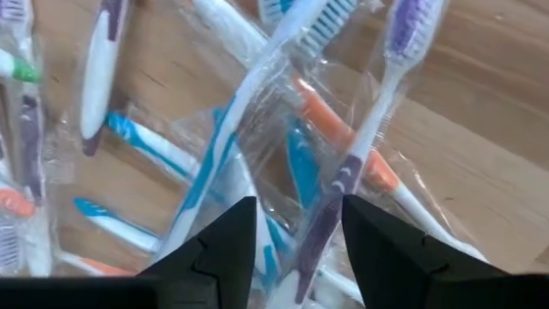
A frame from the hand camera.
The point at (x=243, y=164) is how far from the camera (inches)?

5.2 inches

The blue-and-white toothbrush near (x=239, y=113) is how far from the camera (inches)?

4.6 inches

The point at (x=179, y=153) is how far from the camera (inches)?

6.0 inches

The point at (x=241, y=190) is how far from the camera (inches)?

5.2 inches

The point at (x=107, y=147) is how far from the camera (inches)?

6.5 inches

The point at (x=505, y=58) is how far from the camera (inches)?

4.3 inches

